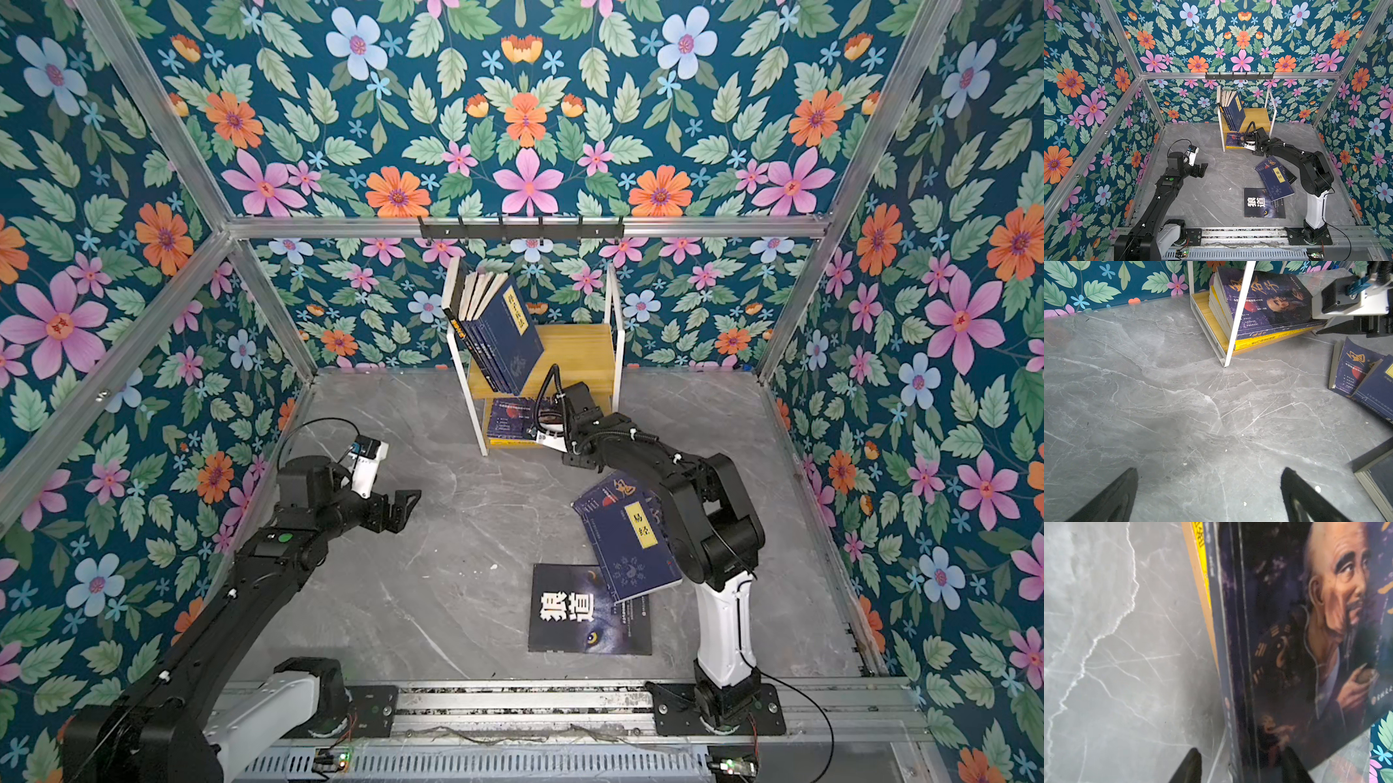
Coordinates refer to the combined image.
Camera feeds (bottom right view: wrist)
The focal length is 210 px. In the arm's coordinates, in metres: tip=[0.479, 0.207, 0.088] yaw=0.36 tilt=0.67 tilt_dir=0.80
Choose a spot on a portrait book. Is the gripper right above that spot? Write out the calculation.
Portrait book: pixel (1330, 605)
Spot straight below the gripper: (1236, 758)
Gap right in the picture ≈ 0.038 m
Gap up in the picture ≈ 0.064 m
Picture right, in the arm's axes = (cos(yaw), sin(yaw)) = (cos(0.36), sin(0.36)) = (0.936, 0.352)
Picture up, in the arm's axes = (-sin(yaw), cos(yaw)) = (-0.352, 0.936)
Move = gap right · picture right + gap up · picture up = 0.038 · (0.936, 0.352) + 0.064 · (-0.352, 0.936) = (0.013, 0.073) m
Target = tip + move = (0.479, 0.207) + (0.013, 0.073) = (0.492, 0.280) m
Distance to move = √(0.013² + 0.073²) = 0.074 m
Lined up (within 0.02 m)? 0.074 ≥ 0.02, so no
